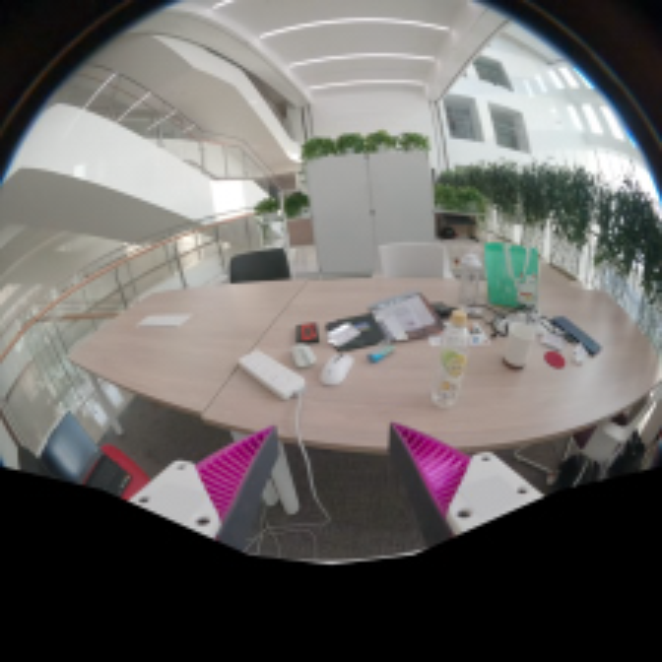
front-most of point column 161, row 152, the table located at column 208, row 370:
the table located at column 208, row 370
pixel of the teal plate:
no teal plate in this image
